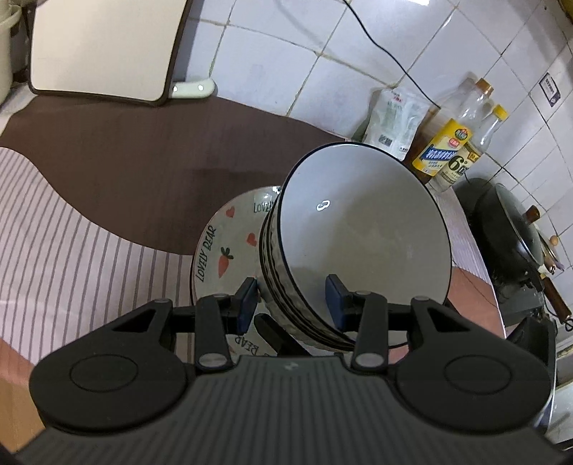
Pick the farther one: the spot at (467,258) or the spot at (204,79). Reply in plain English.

The spot at (467,258) lies farther out.

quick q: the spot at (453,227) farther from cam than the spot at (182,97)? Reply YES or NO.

YES.

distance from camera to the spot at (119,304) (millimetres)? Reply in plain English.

Depth: 186 mm.

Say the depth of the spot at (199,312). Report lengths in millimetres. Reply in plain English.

It's about 87 mm away.

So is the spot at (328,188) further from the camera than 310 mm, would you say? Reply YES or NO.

NO.

